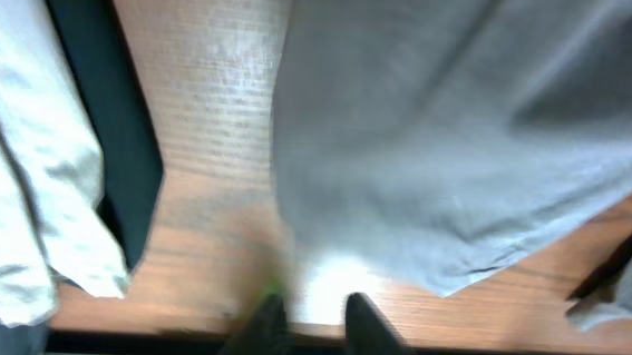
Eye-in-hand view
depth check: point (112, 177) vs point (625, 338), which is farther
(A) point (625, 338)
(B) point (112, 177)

(A) point (625, 338)

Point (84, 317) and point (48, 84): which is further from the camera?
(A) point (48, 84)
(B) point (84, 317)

(B) point (84, 317)

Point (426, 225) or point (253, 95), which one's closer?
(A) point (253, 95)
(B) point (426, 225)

(A) point (253, 95)

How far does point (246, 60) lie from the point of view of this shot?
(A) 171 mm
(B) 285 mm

(A) 171 mm

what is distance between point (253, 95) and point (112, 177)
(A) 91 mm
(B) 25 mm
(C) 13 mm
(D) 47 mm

(A) 91 mm

